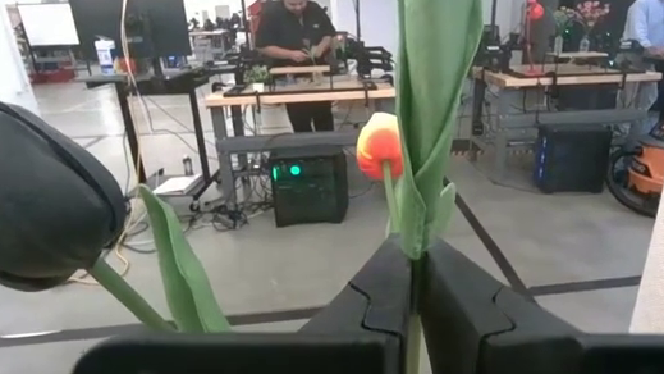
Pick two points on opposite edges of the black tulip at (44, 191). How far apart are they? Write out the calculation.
Real size: about 4.1 cm
Opposite edges: (44, 121), (44, 288)
Apparent size = 288 - 121 = 167 px
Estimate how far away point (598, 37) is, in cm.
320.0
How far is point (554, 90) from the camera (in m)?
3.25
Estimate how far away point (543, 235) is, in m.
2.60
